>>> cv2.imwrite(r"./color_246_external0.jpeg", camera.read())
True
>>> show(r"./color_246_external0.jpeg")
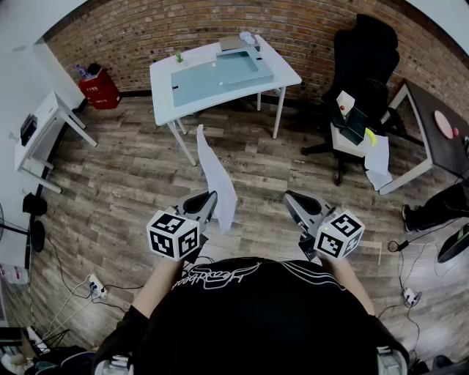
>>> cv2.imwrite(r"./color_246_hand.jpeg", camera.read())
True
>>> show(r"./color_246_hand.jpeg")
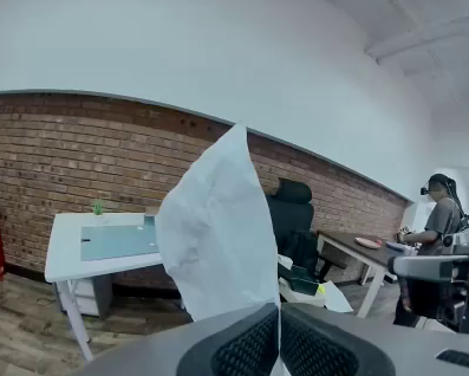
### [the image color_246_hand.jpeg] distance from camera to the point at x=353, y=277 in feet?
6.1 feet

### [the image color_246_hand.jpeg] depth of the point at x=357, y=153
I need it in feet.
4.9 feet

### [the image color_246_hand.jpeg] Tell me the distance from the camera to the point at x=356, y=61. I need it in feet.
4.5 feet

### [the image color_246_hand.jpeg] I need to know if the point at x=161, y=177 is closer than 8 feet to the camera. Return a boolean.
true

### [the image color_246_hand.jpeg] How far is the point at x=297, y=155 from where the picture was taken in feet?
4.8 feet

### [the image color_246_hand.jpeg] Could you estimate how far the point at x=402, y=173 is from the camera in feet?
5.6 feet

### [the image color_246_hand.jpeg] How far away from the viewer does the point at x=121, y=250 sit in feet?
1.9 feet

